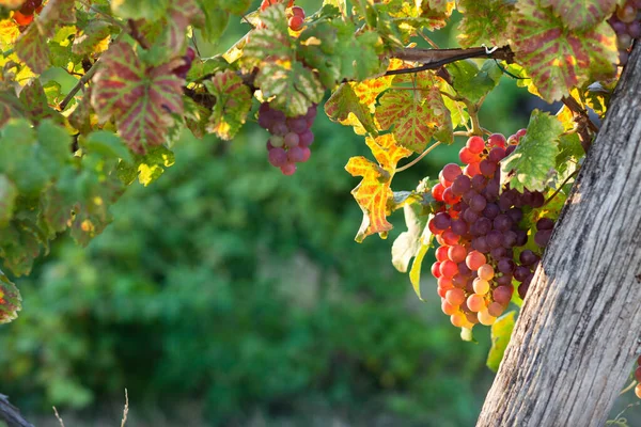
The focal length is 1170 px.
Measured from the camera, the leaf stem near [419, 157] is 42.8 in away.
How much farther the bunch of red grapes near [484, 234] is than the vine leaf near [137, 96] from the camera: 6.4 in.
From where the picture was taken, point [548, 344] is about 38.4 in away.
